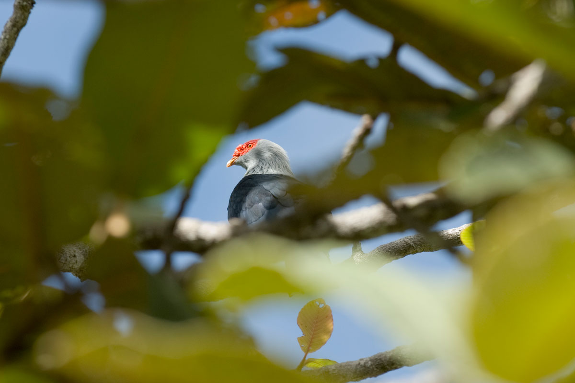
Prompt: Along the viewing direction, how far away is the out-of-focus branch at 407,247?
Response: 83 centimetres

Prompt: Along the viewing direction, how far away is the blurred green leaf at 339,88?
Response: 46 centimetres

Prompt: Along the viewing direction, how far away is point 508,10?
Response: 39 centimetres

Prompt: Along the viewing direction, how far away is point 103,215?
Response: 42 centimetres

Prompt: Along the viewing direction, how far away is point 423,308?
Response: 39 centimetres

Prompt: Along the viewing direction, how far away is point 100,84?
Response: 41 centimetres

